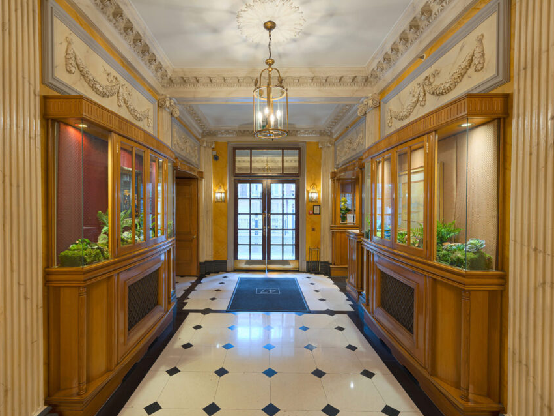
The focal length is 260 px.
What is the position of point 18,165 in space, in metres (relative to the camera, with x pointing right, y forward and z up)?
(-1.79, 1.71, 0.29)

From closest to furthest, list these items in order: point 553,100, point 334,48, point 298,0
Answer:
point 553,100
point 298,0
point 334,48

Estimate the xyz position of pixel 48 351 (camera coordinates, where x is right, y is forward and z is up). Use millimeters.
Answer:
(-1830, 1989, -1147)

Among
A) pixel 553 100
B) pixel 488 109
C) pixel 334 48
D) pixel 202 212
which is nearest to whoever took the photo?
pixel 553 100

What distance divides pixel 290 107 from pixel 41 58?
178 inches

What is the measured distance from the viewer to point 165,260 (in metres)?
3.76

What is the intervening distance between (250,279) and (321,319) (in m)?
2.62

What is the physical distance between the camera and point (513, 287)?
2.05 meters

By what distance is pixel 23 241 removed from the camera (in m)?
1.75

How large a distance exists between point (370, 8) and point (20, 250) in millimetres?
3983

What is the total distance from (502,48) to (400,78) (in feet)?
5.50

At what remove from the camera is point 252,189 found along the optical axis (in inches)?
291

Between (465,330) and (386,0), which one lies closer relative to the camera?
(465,330)

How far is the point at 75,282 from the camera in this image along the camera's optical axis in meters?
1.97

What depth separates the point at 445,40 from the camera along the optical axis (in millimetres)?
2830

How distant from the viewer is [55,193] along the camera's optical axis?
6.60 feet

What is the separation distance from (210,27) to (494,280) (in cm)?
388

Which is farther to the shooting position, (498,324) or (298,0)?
(298,0)

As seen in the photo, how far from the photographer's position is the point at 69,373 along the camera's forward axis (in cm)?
200

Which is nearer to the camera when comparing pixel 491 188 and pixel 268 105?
pixel 491 188

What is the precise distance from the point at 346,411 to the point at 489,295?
1531mm

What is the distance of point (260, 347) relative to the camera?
336cm

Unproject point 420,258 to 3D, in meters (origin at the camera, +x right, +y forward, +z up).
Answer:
(1.39, 2.69, -0.49)
